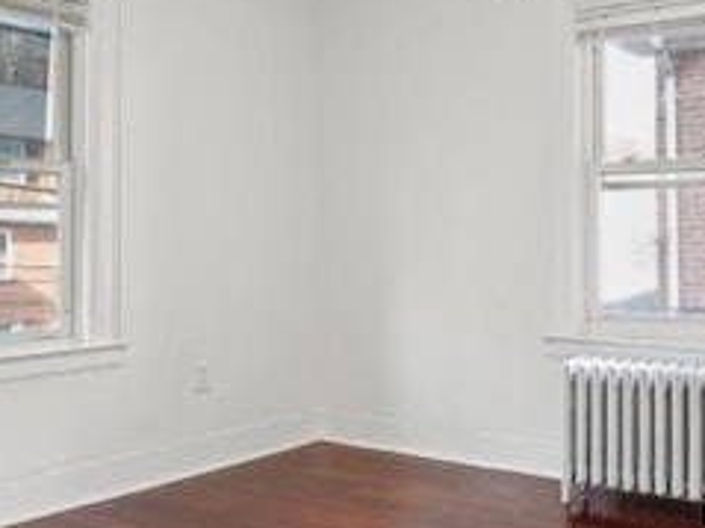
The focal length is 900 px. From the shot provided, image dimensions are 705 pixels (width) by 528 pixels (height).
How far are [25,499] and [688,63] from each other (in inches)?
130

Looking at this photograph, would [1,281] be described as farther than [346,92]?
No

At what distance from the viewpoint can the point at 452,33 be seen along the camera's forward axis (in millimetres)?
4460

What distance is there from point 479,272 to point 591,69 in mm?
1107

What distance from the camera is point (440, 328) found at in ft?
14.8

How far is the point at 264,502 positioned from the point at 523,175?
1878 mm

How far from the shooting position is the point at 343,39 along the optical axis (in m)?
4.94

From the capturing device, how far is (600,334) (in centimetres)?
398

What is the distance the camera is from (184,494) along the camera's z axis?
13.4ft

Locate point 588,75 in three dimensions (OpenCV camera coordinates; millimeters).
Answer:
(1095, -868, 4028)

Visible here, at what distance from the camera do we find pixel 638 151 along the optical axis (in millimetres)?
3912

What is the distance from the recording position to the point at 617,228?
157 inches

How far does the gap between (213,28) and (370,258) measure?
4.52 ft

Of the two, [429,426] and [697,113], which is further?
[429,426]

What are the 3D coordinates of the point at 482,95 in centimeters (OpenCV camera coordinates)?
(65, -82, 436)

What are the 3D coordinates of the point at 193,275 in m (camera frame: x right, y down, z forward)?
(-0.72, 0.06, 4.44)

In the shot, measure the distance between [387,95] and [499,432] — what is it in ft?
5.98

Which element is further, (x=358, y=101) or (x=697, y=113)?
(x=358, y=101)

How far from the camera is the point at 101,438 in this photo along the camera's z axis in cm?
410

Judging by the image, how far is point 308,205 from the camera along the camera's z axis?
5.01 metres

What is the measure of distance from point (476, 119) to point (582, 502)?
6.19 feet
